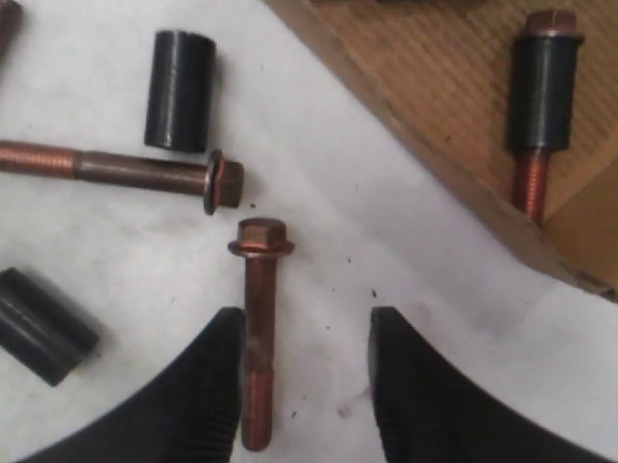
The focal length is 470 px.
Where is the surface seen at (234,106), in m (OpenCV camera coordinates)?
(-0.023, -0.033, 0.151)

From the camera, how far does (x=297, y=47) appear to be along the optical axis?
15.2 cm

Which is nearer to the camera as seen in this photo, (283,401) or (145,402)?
(145,402)

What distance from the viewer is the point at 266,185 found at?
6.04 inches

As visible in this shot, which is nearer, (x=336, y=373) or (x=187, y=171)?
(x=187, y=171)

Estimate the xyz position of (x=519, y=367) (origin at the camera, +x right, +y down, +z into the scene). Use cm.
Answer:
(7.5, 5.5, 16.8)

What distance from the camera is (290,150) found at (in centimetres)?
15.4

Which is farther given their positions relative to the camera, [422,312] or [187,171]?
[422,312]

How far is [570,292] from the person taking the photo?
0.168m

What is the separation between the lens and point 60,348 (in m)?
0.135

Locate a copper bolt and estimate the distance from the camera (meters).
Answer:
[258,329], 0.144 meters

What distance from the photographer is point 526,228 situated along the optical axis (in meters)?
0.127

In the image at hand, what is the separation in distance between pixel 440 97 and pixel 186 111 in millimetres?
82

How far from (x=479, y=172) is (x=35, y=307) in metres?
0.144

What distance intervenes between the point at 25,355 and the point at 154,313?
0.036 metres

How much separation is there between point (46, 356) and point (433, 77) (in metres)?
0.145

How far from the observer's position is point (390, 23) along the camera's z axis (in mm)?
154

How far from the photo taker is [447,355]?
16.5 centimetres
